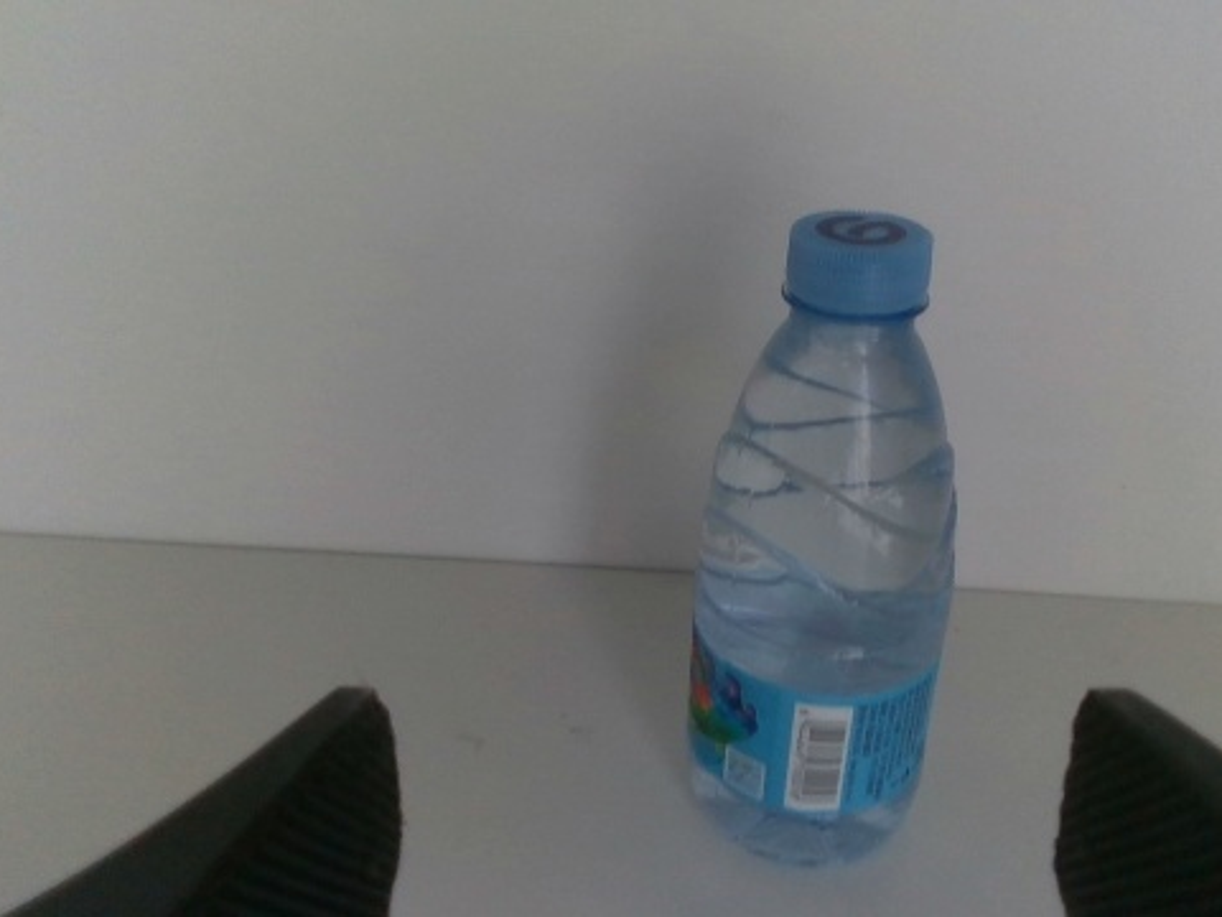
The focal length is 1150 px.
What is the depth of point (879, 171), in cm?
36.2
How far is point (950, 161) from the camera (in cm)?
35.9
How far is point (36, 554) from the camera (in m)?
0.42
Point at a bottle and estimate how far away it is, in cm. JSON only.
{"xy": [841, 574], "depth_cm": 27.4}
